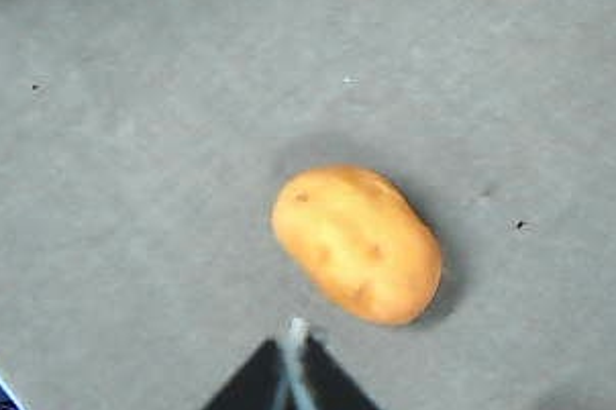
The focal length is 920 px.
longest dimension the potato near column 343, row 221
Measure in centimetres. Tell me briefly. Answer: close to 9cm
Is the potato near column 343, row 221 more than 8cm in width? Answer: No.
